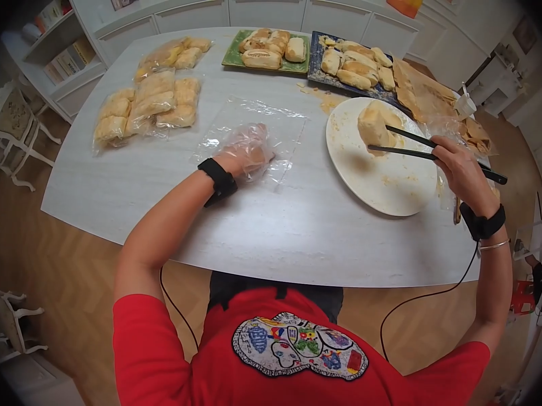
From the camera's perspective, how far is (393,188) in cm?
39.1

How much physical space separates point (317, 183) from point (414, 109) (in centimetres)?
43.9

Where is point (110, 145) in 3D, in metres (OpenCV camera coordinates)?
(-0.403, -0.146, 0.387)

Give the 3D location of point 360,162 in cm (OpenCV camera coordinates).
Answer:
(18.8, -8.5, 40.3)

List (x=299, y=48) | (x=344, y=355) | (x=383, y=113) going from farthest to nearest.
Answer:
(x=299, y=48), (x=383, y=113), (x=344, y=355)

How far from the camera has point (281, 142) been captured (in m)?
0.418

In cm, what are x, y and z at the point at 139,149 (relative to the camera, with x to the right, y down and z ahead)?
(-30.0, -12.3, 39.5)

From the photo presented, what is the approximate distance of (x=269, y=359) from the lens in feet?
0.580

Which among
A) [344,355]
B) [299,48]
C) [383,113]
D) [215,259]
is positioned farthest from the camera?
[299,48]

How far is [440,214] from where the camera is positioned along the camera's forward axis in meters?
0.394

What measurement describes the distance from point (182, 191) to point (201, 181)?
31 millimetres

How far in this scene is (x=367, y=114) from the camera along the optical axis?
0.280 metres

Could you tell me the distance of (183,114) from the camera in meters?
0.392

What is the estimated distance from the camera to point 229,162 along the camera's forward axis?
30.6 cm

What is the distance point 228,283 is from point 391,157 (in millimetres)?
522

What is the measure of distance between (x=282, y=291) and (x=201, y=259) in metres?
0.210

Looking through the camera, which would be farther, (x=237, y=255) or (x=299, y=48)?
(x=299, y=48)

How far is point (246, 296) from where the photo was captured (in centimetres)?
45.1

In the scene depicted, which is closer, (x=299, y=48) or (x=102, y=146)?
(x=102, y=146)

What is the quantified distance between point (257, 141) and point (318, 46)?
1.557ft

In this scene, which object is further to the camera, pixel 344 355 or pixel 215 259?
pixel 215 259

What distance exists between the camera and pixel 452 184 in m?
0.226

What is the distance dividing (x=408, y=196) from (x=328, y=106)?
0.284 metres
